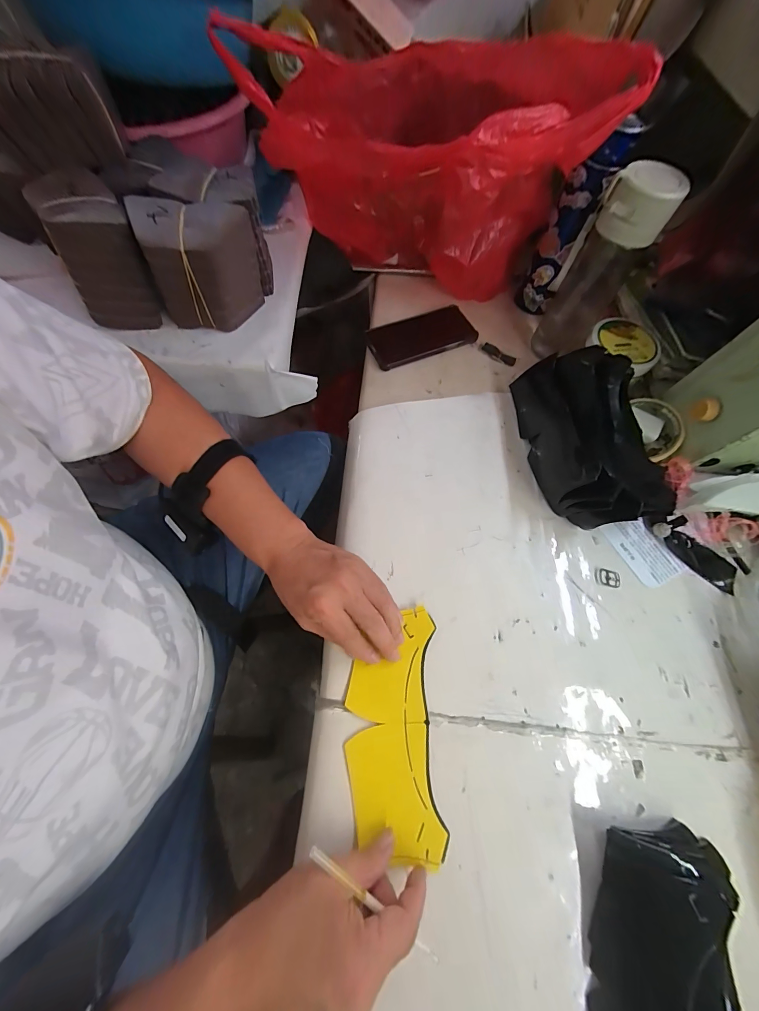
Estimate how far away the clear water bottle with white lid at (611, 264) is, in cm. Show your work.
Edges: (667, 163), (535, 354)
Physical span: about 31.5 cm
Span in pixels = sqrt((667 - 535)^2 + (354 - 163)^2) = 232 px
Focal length: about 350 px
Depth = focal length * physical span / span in pixels = 350 * 31.5 / 232 = 47.5 cm
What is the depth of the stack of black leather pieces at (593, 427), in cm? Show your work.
Edges: (559, 355), (616, 522)
Physical span: about 22.0 cm
Span in pixels = sqrt((616 - 559)^2 + (522 - 355)^2) = 176 px
Depth = focal length * physical span / span in pixels = 350 * 22.0 / 176 = 43.8 cm
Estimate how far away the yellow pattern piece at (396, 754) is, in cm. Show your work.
Edges: (407, 608), (426, 868)
Physical span: about 24.9 cm
Span in pixels = sqrt((426 - 407)^2 + (868 - 608)^2) = 261 px
Depth = focal length * physical span / span in pixels = 350 * 24.9 / 261 = 33.4 cm
